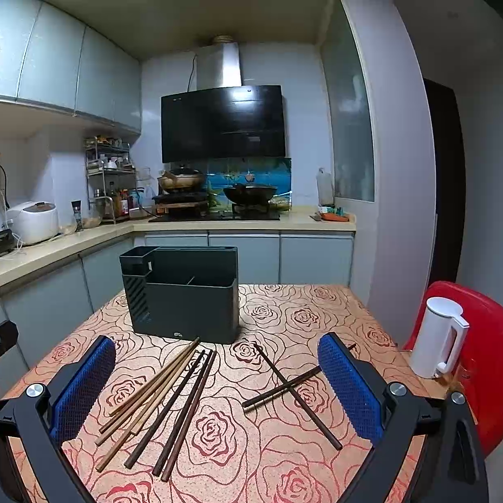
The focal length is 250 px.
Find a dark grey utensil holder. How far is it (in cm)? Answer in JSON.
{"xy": [184, 300], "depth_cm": 43.1}
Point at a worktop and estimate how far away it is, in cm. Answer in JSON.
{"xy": [301, 314], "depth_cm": 52.5}
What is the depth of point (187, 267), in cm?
45.7
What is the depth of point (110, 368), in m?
0.099
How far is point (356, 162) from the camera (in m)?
1.042
